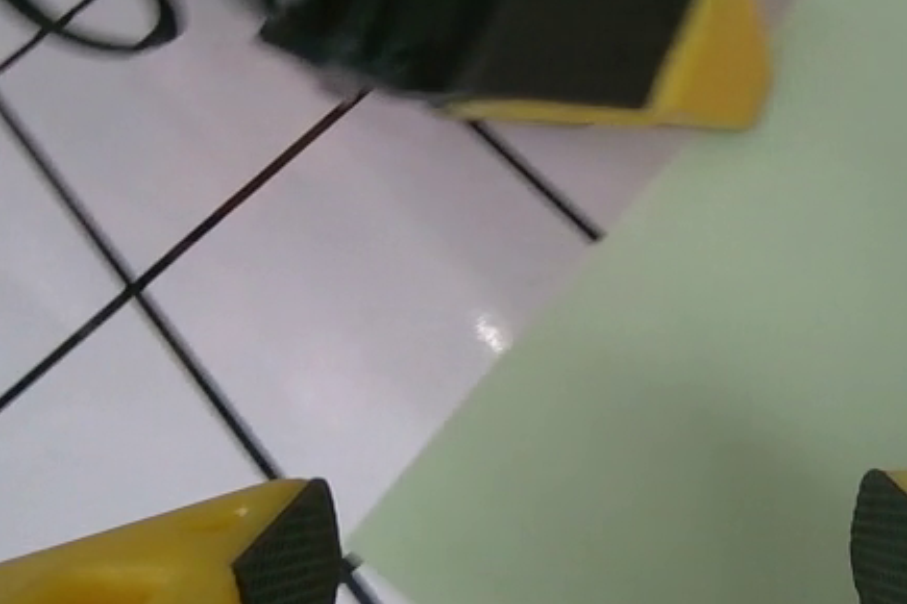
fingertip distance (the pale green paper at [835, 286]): 123mm
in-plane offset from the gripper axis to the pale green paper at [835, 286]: 60mm to the right and 31mm down
